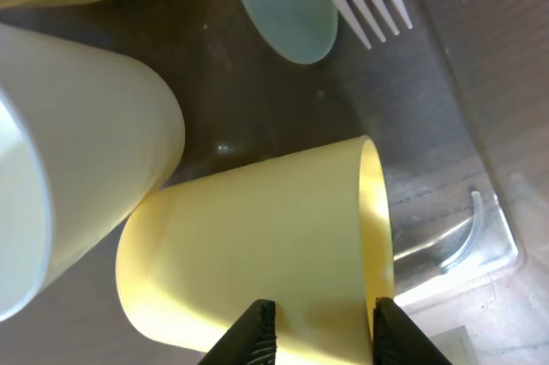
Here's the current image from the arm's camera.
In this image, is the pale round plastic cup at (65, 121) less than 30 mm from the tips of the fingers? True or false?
False.
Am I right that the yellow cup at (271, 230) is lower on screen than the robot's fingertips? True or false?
False.
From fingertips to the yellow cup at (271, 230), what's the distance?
About 2.6 cm from the yellow cup at (271, 230).
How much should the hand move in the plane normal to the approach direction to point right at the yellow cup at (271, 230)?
Go 1.0 cm left and 2.3 cm up.
